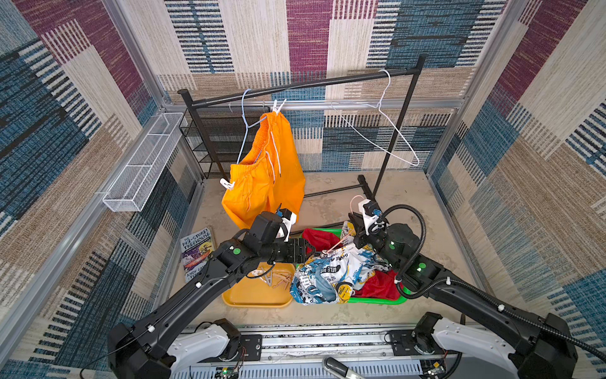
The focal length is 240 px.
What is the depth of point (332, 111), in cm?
101.4
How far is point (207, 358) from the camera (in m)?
0.59
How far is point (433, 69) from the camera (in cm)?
87.3
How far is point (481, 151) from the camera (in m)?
0.90
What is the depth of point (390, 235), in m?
0.55
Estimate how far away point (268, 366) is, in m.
0.72
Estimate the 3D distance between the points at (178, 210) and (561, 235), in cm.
131.9
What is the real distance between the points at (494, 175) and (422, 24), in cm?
56.1
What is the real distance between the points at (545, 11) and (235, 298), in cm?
125.2
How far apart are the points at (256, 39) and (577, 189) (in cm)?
97.9
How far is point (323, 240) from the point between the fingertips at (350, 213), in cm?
19.2
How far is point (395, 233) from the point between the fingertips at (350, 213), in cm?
20.4
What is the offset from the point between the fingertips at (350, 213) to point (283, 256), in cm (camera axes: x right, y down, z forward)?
-19.7, 10.4, -11.2
